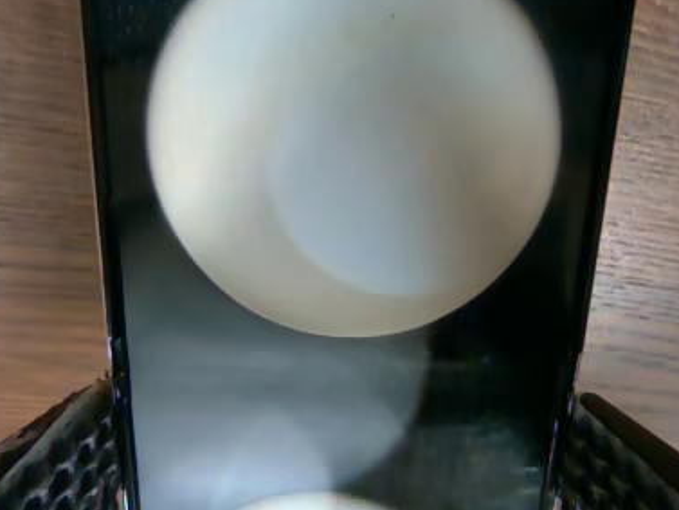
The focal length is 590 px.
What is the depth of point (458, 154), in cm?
7.1
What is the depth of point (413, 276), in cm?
7.8
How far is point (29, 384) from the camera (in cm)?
14.1
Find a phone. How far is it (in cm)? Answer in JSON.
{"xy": [393, 422], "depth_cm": 8.7}
